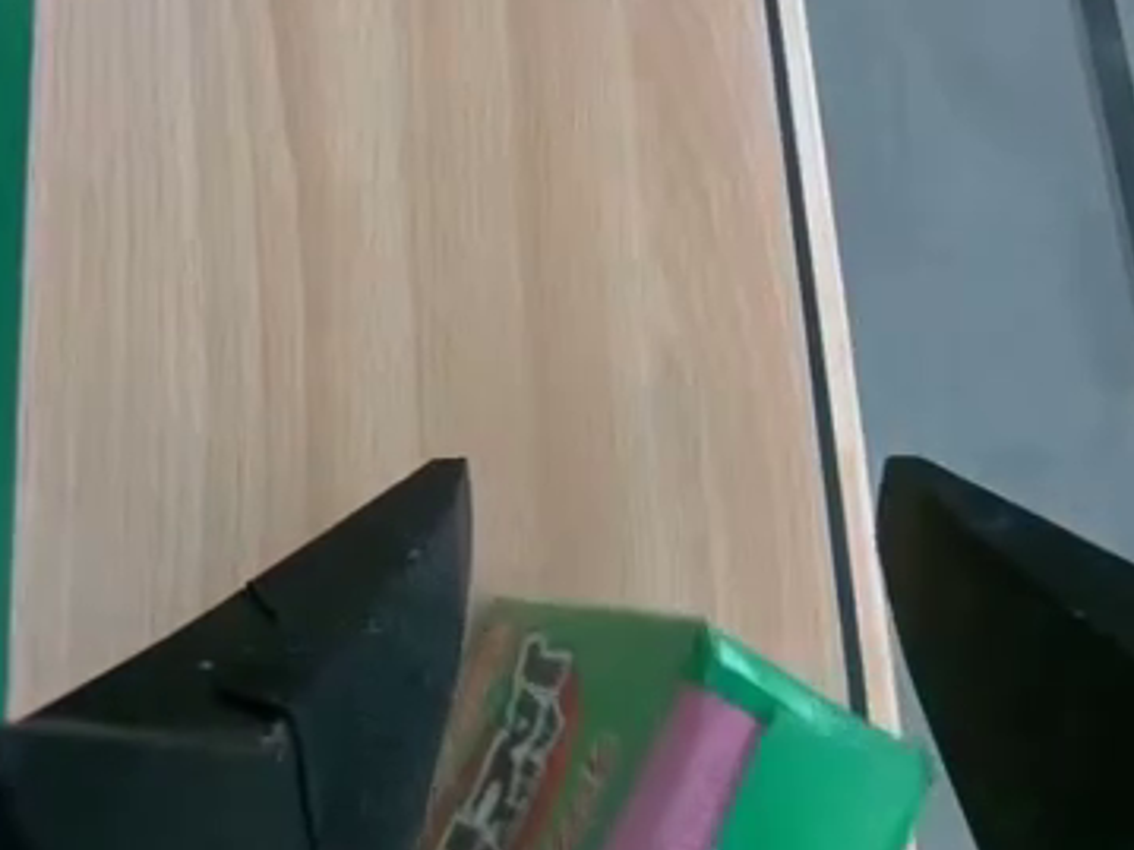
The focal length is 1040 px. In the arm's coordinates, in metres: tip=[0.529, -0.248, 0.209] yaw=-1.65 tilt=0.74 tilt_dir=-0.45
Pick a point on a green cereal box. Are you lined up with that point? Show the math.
Green cereal box: at (658, 756)
Spot straight below the gripper: (455, 602)
Error right in the picture ~ 0.006 m
Error up in the picture ~ -0.027 m
Picture right, in the arm's axes = (cos(yaw), sin(yaw)) = (cos(-1.65), sin(-1.65)) = (-0.079, -0.997)
Picture up, in the arm's axes = (-sin(yaw), cos(yaw)) = (0.997, -0.079)
Move = error right * picture right + error up * picture up = 0.006 * (-0.079, -0.997) + (-0.027) * (0.997, -0.079) = (-0.027, -0.004) m
New position = tip + move = (0.529, -0.248) + (-0.027, -0.004) = (0.502, -0.252) m
Length of the move = sqrt((-0.027)**2 + (-0.004)**2) = 0.027 m
Lined up (within 0.02 m)? 0.027 >= 0.02, so no
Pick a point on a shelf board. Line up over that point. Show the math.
Shelf board: at (418, 188)
Spot straight below the gripper: (455, 602)
Error right in the picture ~ -0.017 m
Error up in the picture ~ 0.098 m
Picture right, in the arm's axes = (cos(yaw), sin(yaw)) = (cos(-1.65), sin(-1.65)) = (-0.079, -0.997)
Picture up, in the arm's axes = (-sin(yaw), cos(yaw)) = (0.997, -0.079)
Move = error right * picture right + error up * picture up = -0.017 * (-0.079, -0.997) + 0.098 * (0.997, -0.079) = (0.099, 0.009) m
New position = tip + move = (0.529, -0.248) + (0.099, 0.009) = (0.628, -0.239) m
Length of the move = sqrt(0.099**2 + 0.009**2) = 0.099 m
Lined up already (within 0.02 m)? 0.099 >= 0.02, so no
